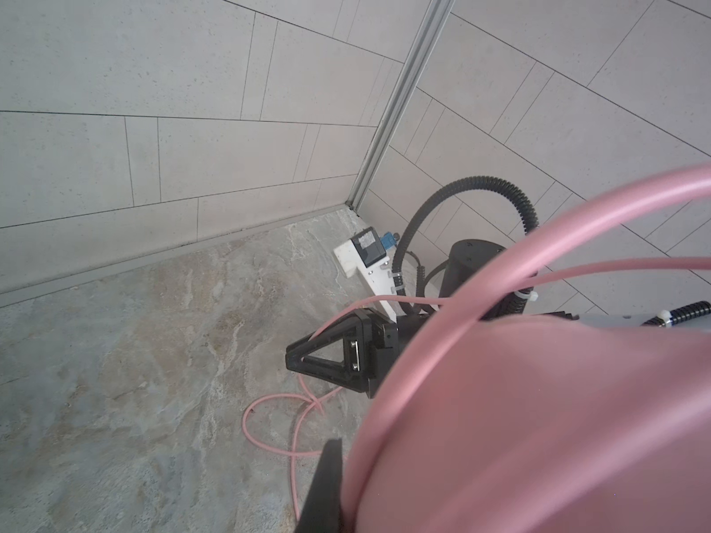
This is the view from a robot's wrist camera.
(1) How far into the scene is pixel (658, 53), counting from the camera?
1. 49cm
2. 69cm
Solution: 1. 49cm
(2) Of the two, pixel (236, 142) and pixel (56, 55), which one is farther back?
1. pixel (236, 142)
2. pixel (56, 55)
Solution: 1. pixel (236, 142)
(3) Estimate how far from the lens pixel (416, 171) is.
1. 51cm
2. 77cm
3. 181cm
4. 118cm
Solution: 2. 77cm
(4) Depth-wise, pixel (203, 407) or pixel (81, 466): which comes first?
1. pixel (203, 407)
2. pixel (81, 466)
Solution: 2. pixel (81, 466)
